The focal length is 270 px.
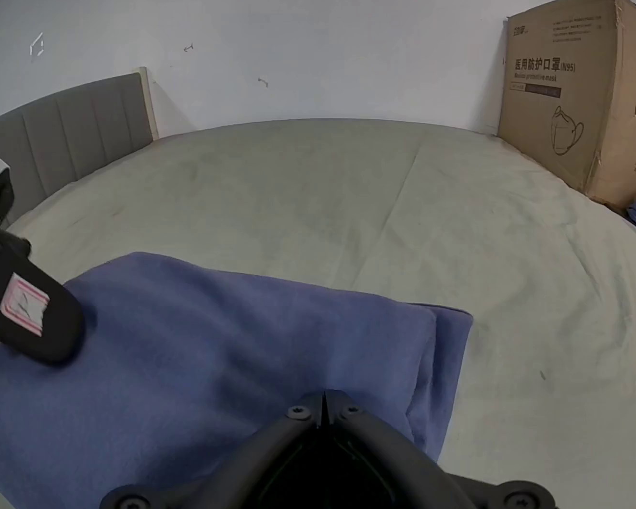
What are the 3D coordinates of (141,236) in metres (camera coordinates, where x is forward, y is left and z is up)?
(0.274, 0.203, 0.024)

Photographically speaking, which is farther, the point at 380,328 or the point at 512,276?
the point at 512,276

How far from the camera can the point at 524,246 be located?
0.735 feet

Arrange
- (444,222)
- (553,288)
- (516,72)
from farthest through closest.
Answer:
(516,72) → (444,222) → (553,288)

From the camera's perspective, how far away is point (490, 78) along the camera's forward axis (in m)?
0.755

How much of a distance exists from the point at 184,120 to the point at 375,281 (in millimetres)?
1285

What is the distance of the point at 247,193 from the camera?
1.128 feet

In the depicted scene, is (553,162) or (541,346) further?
(553,162)

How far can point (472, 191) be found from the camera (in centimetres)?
33.4

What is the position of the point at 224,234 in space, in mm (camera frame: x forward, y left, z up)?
(259, 92, 20)

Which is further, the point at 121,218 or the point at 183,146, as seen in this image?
the point at 183,146

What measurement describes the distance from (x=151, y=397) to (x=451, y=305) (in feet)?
0.606

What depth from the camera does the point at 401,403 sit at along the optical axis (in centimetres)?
10.0

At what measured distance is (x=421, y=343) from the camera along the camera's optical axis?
0.115 metres

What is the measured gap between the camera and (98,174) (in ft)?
2.169

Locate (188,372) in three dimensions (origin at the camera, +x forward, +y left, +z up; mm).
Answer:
(111, 61, -54)

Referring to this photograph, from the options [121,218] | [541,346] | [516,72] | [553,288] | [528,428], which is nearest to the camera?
[528,428]

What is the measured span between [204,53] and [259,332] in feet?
4.143

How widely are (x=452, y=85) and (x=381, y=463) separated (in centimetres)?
113.0

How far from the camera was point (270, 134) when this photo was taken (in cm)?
70.5

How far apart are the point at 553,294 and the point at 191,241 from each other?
0.331 metres

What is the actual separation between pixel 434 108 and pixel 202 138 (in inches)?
32.91

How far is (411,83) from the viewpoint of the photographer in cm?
85.2
